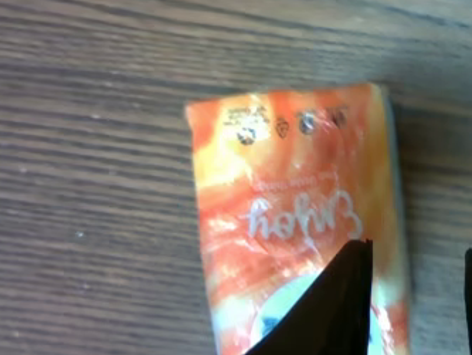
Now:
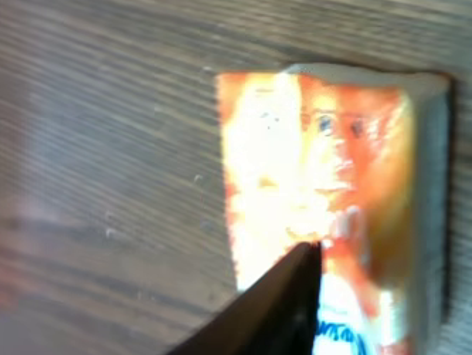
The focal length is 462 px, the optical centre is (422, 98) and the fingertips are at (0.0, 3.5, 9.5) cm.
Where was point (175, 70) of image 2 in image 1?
[51, 123]
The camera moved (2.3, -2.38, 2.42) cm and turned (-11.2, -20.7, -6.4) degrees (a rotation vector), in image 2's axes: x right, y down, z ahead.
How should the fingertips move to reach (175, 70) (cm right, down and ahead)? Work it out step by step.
Match in image 1: (51, 123)
Lens distortion: small
With the camera's turn undone = (51, 123) rotated by (11.2, 20.7, 6.4) degrees = (272, 9)
Parallax in x = 272 - 175 = 97 px
Pixels from centre = 272 - 422 = -150 px
Depth = (focal length * move right - pixels from centre * move ahead) / parallax = (462 * 2.3 - (-150) * 2.42) / 97 = (1062.6 - (-363)) / 97 = 1425.6 / 97 = 14.7 cm
Right of the camera = (x - centre x) * depth / focal length = (175 - 422) * 14.7 / 462 = -7.9 cm
Down from the camera = (y - centre y) * depth / focal length = (70 - 98) * 14.7 / 462 = -0.9 cm
From the fingertips = (right, down, depth) - fingertips = (-7.9, -0.9, 14.7) - (0.0, 3.5, 9.5) = (-7.9, -4.4, 5.2) cm
Between the fingers? no
